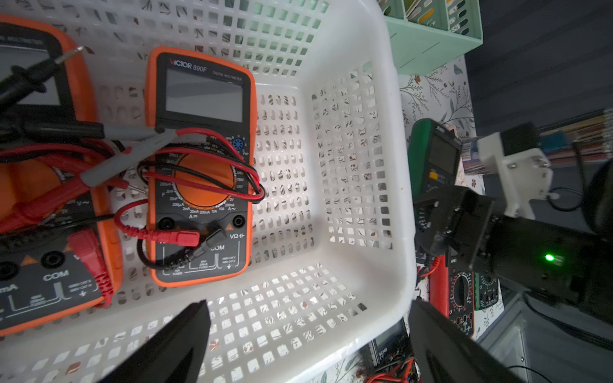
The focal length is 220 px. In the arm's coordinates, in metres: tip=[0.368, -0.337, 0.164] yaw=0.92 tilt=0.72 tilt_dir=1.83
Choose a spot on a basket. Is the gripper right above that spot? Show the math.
Basket: at (324, 288)
Spot straight below the gripper: (249, 262)
Error right in the picture ≈ 0.069 m
Error up in the picture ≈ -0.028 m
Picture right, in the arm's axes = (cos(yaw), sin(yaw)) = (cos(0.92), sin(0.92)) = (0.606, 0.796)
Picture up, in the arm's axes = (-sin(yaw), cos(yaw)) = (-0.796, 0.606)
Move = error right · picture right + error up · picture up = 0.069 · (0.606, 0.796) + (-0.028) · (-0.796, 0.606) = (0.064, 0.038) m
Target = tip + move = (0.368, -0.337) + (0.064, 0.038) = (0.432, -0.299) m
Length of the move = √(0.064² + 0.038²) = 0.074 m
Lined up (within 0.02 m)? 0.074 ≥ 0.02, so no
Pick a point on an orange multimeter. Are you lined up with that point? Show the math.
Orange multimeter: at (199, 89)
Spot straight below the gripper: (249, 262)
Error right in the picture ≈ -0.044 m
Error up in the picture ≈ 0.132 m
Picture right, in the arm's axes = (cos(yaw), sin(yaw)) = (cos(0.92), sin(0.92)) = (0.606, 0.796)
Picture up, in the arm's axes = (-sin(yaw), cos(yaw)) = (-0.796, 0.606)
Move = error right · picture right + error up · picture up = -0.044 · (0.606, 0.796) + 0.132 · (-0.796, 0.606) = (-0.132, 0.045) m
Target = tip + move = (0.368, -0.337) + (-0.132, 0.045) = (0.236, -0.292) m
Length of the move = √((-0.132)² + 0.045²) = 0.139 m
Lined up (within 0.02 m)? 0.139 ≥ 0.02, so no
